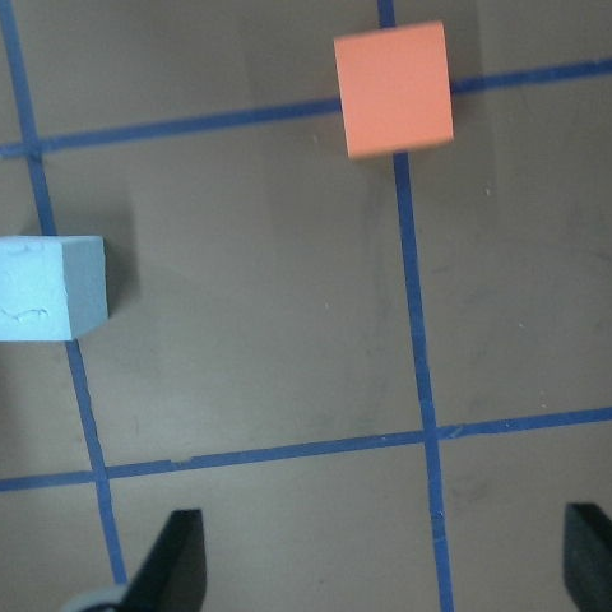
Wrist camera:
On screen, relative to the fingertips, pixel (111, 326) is higher.
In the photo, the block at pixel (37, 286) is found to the left of the gripper.
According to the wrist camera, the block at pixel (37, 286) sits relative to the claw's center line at 5cm up.
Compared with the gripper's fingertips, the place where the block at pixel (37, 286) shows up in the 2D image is higher.
